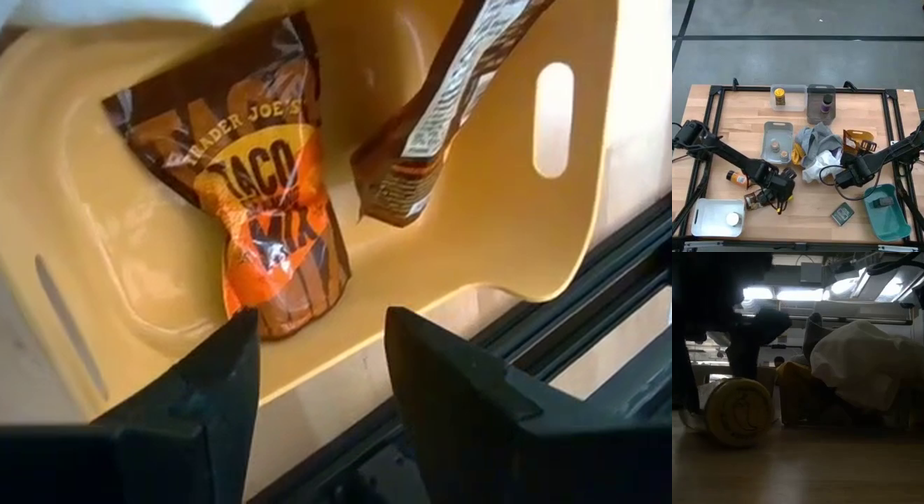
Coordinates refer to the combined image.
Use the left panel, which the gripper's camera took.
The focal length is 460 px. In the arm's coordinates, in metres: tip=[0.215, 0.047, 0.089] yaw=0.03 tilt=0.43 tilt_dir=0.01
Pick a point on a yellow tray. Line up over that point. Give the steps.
Yellow tray: at (84, 293)
Going straight down, the gripper lands at: (224, 237)
Gap right in the picture ≈ -0.052 m
Gap up in the picture ≈ -0.020 m
Picture right, in the arm's axes = (cos(yaw), sin(yaw)) = (cos(0.03), sin(0.03)) = (1.000, 0.030)
Picture up, in the arm's axes = (-sin(yaw), cos(yaw)) = (-0.030, 1.000)
Move = gap right · picture right + gap up · picture up = -0.052 · (1.000, 0.030) + (-0.020) · (-0.030, 1.000) = (-0.051, -0.022) m
New position = tip + move = (0.215, 0.047) + (-0.051, -0.022) = (0.164, 0.025) m
Length of the move = √((-0.051)² + (-0.022)²) = 0.056 m
Lined up to begin with (within 0.02 m)? 0.056 ≥ 0.02, so no
